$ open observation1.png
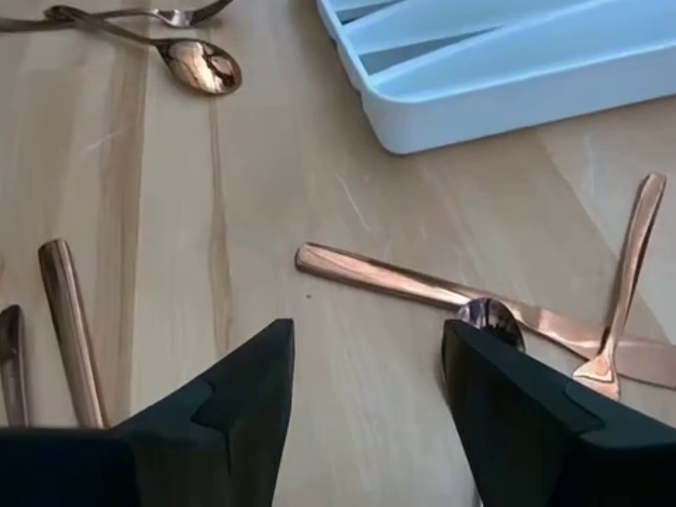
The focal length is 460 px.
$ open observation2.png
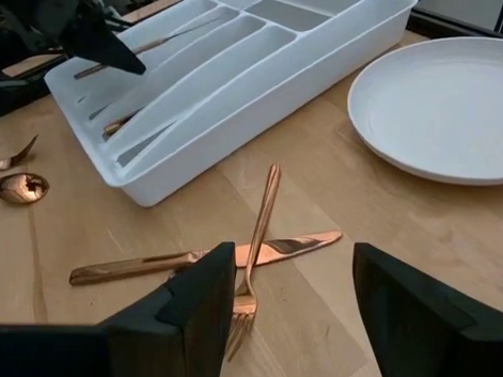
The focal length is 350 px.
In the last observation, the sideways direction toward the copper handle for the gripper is left.
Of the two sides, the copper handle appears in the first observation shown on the left.
